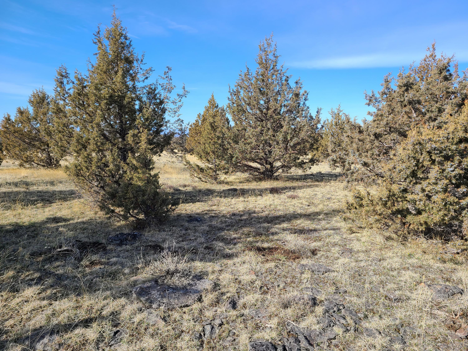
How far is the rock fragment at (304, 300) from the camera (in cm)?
336.4
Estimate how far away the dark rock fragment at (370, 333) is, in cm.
280.7
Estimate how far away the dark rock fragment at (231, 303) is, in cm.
326.3
